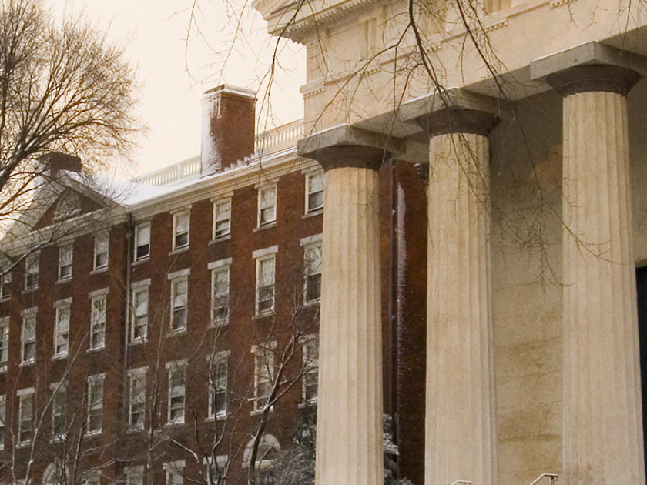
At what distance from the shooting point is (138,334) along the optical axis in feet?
184

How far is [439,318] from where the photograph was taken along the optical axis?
2895 cm

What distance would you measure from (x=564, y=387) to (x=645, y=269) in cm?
513

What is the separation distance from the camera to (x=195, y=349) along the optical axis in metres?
52.8

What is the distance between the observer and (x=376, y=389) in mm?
30445

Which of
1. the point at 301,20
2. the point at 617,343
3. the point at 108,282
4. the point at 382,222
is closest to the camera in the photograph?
the point at 617,343

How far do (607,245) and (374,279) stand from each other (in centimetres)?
614

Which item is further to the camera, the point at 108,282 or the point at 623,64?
the point at 108,282

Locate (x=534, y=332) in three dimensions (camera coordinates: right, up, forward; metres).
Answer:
(4.23, -1.82, 31.65)

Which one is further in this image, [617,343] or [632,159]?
[632,159]

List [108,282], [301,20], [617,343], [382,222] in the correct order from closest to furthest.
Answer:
[617,343]
[301,20]
[382,222]
[108,282]

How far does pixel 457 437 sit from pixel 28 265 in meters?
35.4

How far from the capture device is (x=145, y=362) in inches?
2163

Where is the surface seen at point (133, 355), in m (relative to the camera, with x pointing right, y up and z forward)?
(-6.74, -4.01, 55.78)

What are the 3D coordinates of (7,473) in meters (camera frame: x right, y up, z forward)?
(-11.63, -8.52, 57.65)

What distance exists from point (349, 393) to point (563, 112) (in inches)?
266

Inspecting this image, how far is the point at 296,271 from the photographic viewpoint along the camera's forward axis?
1963 inches

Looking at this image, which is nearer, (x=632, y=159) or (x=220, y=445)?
(x=632, y=159)

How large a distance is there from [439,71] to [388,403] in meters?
19.0

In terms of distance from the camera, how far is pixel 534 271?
3166 cm

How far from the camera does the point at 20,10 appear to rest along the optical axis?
103 ft

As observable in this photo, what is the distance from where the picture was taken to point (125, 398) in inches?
2172

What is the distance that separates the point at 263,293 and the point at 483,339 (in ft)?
77.4
